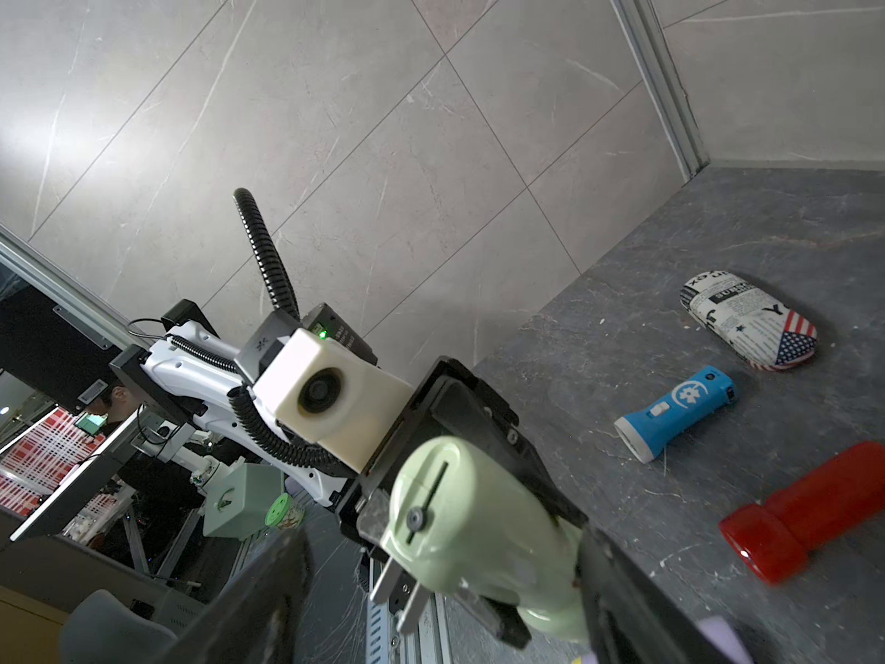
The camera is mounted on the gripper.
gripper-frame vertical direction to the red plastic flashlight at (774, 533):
down
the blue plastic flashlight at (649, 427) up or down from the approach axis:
down
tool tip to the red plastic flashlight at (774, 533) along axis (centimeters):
11.7
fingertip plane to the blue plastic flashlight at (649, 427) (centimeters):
23.6
